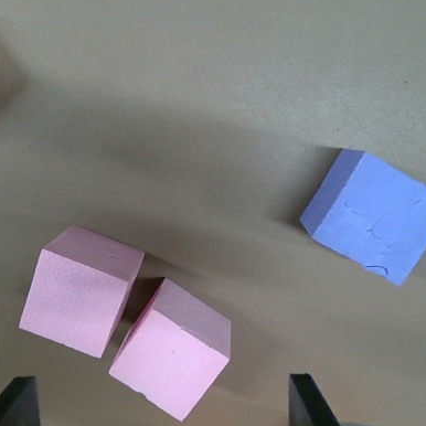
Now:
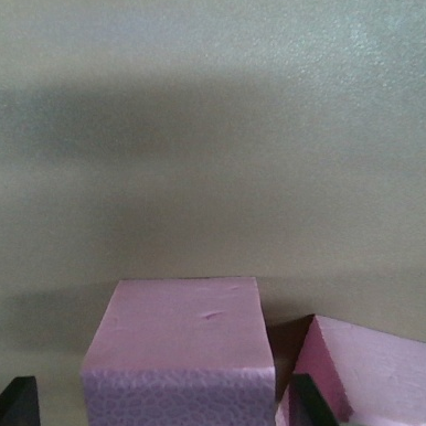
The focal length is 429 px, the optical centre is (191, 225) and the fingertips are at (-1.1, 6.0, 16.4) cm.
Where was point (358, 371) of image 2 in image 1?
[168, 302]
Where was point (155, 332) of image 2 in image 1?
[82, 251]
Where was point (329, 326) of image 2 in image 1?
[169, 284]
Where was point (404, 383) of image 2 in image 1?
[189, 316]
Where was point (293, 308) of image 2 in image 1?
[157, 271]
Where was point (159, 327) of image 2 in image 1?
[85, 250]
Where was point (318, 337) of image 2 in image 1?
[161, 287]
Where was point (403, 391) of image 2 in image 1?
[185, 317]
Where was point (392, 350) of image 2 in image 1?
[196, 305]
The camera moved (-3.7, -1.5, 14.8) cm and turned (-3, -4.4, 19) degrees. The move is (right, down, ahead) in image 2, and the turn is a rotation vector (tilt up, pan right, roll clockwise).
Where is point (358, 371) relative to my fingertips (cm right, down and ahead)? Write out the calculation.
Same point in image 1: (168, 302)
Lens distortion: small
Without the rotation = (168, 302) rotated by (3, 4.4, -19) degrees = (223, 277)
Parallax in x = 223 - 358 = -135 px
Pixels from centre = 223 - 191 = 32 px
Depth = (focal length × move right - pixels from centre × move ahead) / parallax = (429 × (-3.7) - 32 × 14.8) / (-135) = (-1587.3 - 473.6) / (-135) = -2060.9 / (-135) = 15.3 cm
Right of the camera = (x - centre x) × depth / focal length = (358 - 191) × 15.3 / 429 = 6.0 cm
Down from the camera = (y - centre y) × depth / focal length = (371 - 225) × 15.3 / 429 = 5.2 cm
From the fingertips = (right, down, depth) - fingertips = (6.0, 5.2, 15.3) - (-1.1, 6.0, 16.4) = (7.1, -0.8, -1.1) cm
If I closed now, would that point be between the fingertips? no
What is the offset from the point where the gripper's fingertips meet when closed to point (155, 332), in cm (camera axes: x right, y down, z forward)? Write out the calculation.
Same point in image 1: (82, 251)
Lens distortion: small
Without the rotation = (82, 251) rotated by (3, 4.4, -19) degrees = (127, 257)
Parallax in y = 257 - 332 = -75 px
Pixels from centre = 257 - 225 = 32 px
Depth = (focal length × move down - pixels from centre × move ahead) / parallax = (429 × (-1.5) - 32 × 14.8) / (-75) = (-643.5 - 473.6) / (-75) = -1117.1 / (-75) = 14.9 cm
Right of the camera = (x - centre x) × depth / focal length = (155 - 191) × 14.9 / 429 = -1.3 cm
Down from the camera = (y - centre y) × depth / focal length = (332 - 225) × 14.9 / 429 = 3.7 cm
From the fingertips = (right, down, depth) - fingertips = (-1.3, 3.7, 14.9) - (-1.1, 6.0, 16.4) = (-0.2, -2.3, -1.5) cm
If I closed now, would that point be between the fingertips? no
